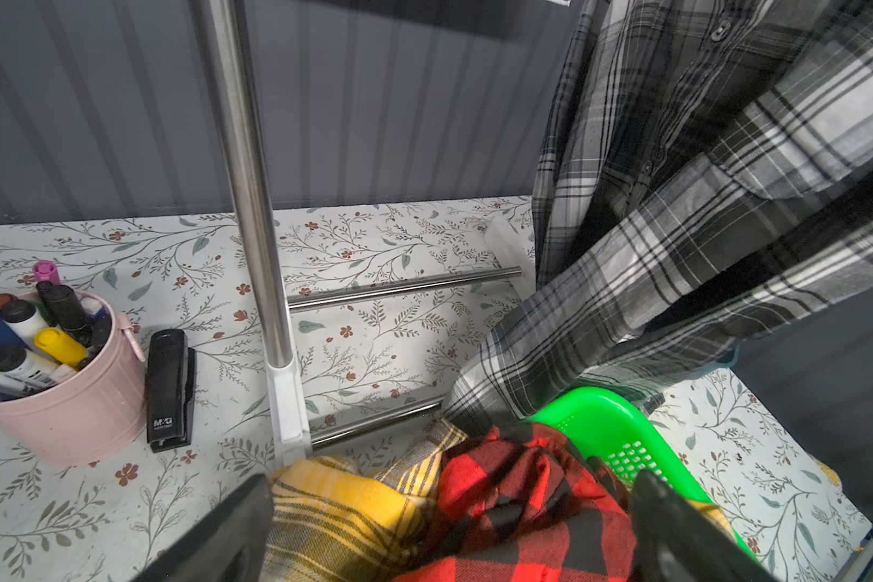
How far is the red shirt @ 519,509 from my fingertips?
18 cm.
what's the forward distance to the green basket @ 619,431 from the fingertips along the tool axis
21 cm.
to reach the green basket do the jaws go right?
Yes.
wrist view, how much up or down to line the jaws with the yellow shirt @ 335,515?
Down: 15 cm.
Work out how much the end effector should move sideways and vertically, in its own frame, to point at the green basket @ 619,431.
Right: 18 cm, then down: 22 cm.
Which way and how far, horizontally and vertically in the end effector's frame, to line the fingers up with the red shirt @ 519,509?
Right: 5 cm, then down: 15 cm.
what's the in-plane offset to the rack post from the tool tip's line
Left: 11 cm, then up: 6 cm.
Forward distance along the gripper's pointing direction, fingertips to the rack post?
15 cm.
